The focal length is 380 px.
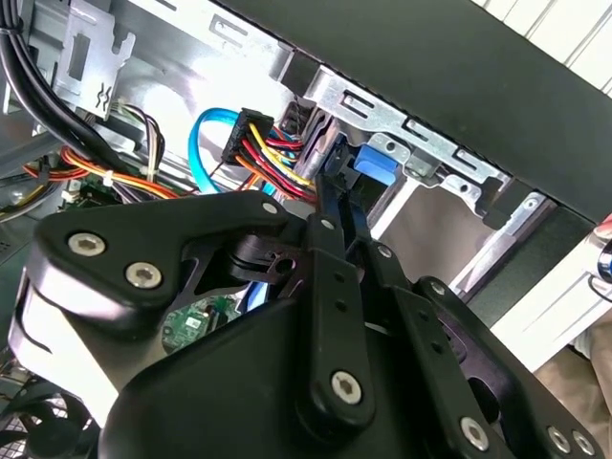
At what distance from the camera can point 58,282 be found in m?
0.07

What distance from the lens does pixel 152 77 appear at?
285mm

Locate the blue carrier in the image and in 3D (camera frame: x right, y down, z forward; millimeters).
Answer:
(370, 167), at (25, -23, 147)

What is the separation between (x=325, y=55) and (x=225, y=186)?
22.7 cm

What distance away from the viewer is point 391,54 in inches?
4.57

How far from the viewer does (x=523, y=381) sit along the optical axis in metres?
0.09

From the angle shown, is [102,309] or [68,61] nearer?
[102,309]

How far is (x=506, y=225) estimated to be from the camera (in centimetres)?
15.2

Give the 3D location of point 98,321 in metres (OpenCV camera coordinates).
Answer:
(-0.037, 0.017, 0.067)

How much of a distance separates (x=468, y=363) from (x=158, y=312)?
8.3cm

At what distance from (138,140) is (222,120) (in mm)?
149

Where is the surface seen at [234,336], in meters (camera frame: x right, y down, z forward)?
(-0.013, 0.021, 0.072)

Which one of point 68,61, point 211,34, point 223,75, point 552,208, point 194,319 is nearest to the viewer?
point 211,34

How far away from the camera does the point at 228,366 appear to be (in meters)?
0.07

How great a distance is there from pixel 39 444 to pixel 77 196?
21.2 centimetres

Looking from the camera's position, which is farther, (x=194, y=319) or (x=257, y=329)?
(x=194, y=319)

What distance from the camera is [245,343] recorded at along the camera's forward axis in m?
0.07

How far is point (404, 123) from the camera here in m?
0.13
